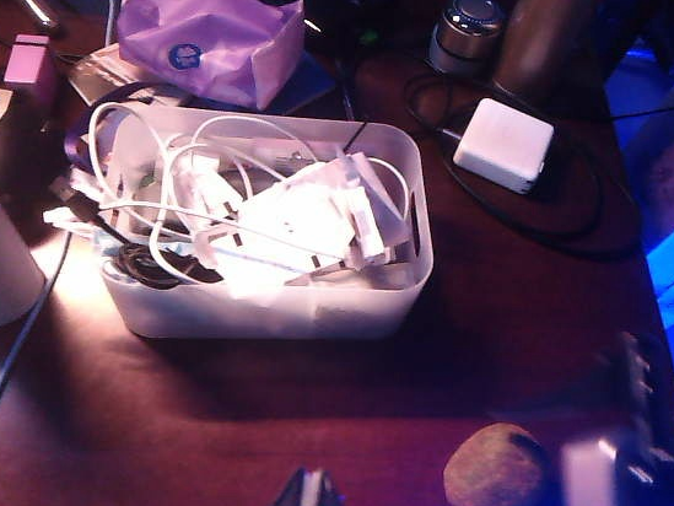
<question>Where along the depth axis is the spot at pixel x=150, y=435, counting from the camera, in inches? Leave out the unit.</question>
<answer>15.1</answer>
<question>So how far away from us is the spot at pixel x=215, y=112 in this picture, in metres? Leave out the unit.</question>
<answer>0.429</answer>
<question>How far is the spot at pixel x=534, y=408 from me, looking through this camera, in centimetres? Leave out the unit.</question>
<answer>34.3</answer>
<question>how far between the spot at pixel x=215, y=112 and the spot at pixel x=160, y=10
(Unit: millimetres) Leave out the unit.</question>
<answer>126</answer>
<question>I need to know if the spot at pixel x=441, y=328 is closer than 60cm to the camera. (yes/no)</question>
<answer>Yes</answer>
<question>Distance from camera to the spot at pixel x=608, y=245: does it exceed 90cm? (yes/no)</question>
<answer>No</answer>
